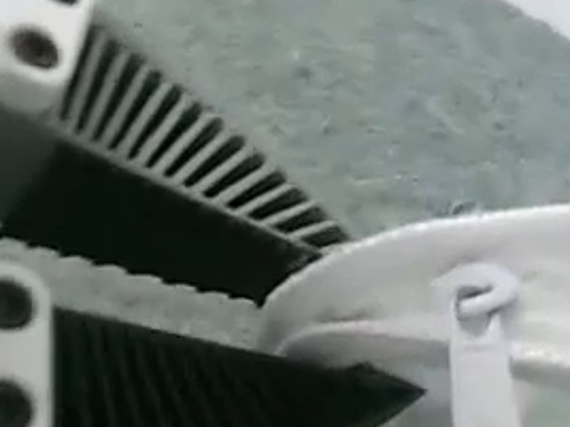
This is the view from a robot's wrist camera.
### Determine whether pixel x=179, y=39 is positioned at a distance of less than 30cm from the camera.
no

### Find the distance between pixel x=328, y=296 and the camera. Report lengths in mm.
around 162mm

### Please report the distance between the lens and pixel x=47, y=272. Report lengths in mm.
around 320mm

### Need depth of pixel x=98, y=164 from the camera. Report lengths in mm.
around 150mm

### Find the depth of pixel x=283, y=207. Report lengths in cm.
around 16.9cm

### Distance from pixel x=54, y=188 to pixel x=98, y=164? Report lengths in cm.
around 0.8cm

